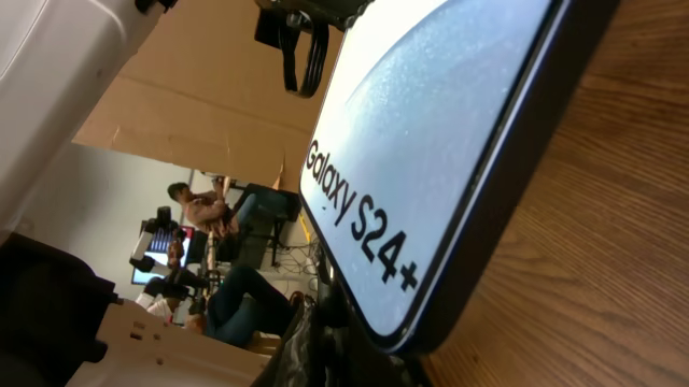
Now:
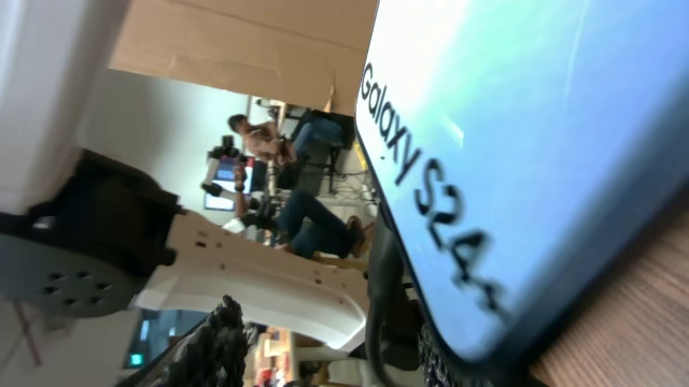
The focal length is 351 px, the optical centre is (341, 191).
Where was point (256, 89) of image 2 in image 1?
[204, 165]
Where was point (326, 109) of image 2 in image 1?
[275, 186]
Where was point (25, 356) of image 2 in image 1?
out of view
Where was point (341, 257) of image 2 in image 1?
[281, 336]
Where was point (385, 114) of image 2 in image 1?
moved
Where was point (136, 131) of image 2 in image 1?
[59, 198]
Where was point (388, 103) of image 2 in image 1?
moved
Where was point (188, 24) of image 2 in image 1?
[139, 99]
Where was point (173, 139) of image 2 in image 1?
[103, 207]
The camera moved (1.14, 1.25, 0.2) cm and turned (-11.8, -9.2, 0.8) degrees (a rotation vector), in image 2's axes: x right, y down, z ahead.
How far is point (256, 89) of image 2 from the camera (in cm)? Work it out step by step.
In image 1: (204, 165)
Lens distortion: small
Without the rotation = (204, 165) rotated by (11.8, 9.2, -0.8) degrees = (261, 95)
Parallax in y = 95 − 89 = 6 px, too small to triangulate
Estimated depth ≈ 81.5 cm
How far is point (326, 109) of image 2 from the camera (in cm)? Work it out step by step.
In image 1: (275, 186)
Lens distortion: small
Without the rotation = (275, 186) rotated by (11.8, 9.2, -0.8) degrees = (331, 114)
Parallax in x = 331 − 326 = 5 px, too small to triangulate
Estimated depth ≈ 85.8 cm
